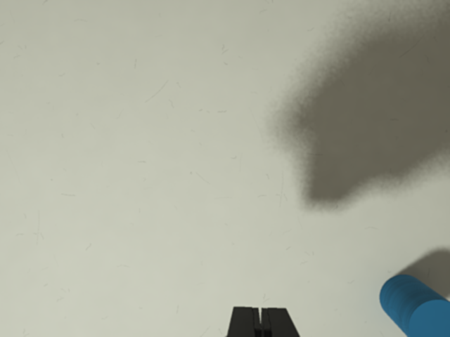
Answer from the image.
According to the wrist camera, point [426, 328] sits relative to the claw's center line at 1 inch down.
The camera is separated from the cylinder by 8 inches.
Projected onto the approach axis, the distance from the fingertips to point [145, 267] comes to 4 inches.
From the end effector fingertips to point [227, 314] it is 4 inches.
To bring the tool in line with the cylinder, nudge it right.
